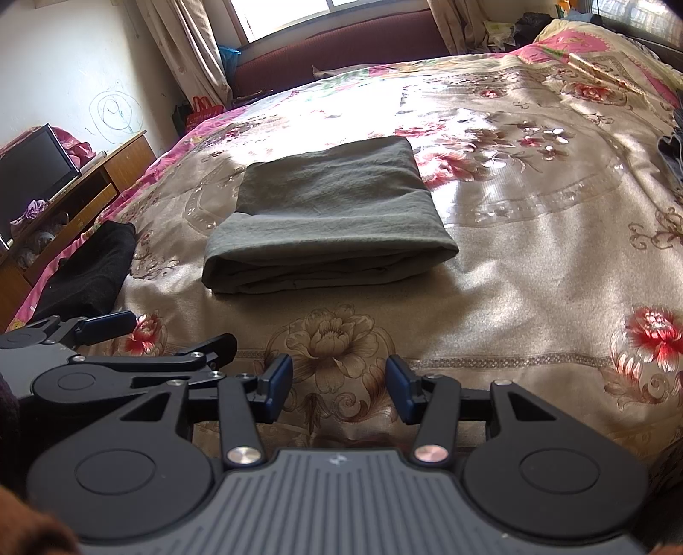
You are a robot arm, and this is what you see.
1. How much farther away does pixel (147, 136) sit than pixel (424, 216)?
A. 3008mm
B. 1740mm
C. 1006mm
B
2. How much farther away does the wooden TV stand seen at (86, 201) sit than pixel (512, 272)?
A. 483mm
B. 938mm
C. 1823mm
D. 3543mm
B
3. How much farther away does pixel (110, 188) sit than pixel (247, 502)?
A. 602mm
B. 1155mm
C. 314mm
D. 163mm
B
4. How much farther away does pixel (263, 51) sit than pixel (211, 132)?
A. 899mm
B. 1379mm
A
